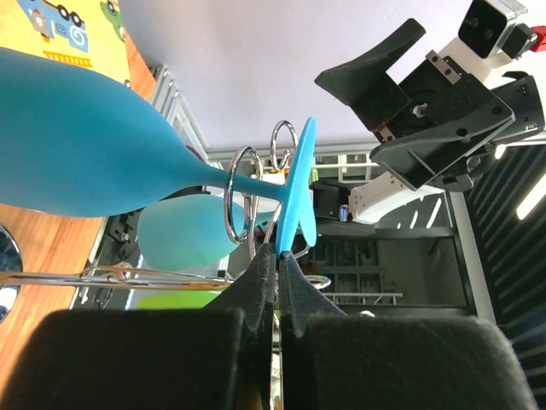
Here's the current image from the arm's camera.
At what distance from the camera does the spot at pixel [448, 66] appear? Tell me briefly. Close to 312 mm.
distance camera the spot at pixel [97, 104]
Tell me briefly. The depth is 143 mm.
How much further away from here is the spot at pixel [509, 274] than the spot at pixel [299, 80]? Tell me briefly. 2730 mm.
What distance is the spot at pixel [501, 278] from the camera at? Tell me briefly. It's about 3600 mm away.
The spot at pixel [456, 283] and the spot at pixel [328, 186]: which one is nearer to the camera? Tell me briefly. The spot at pixel [328, 186] is in front.
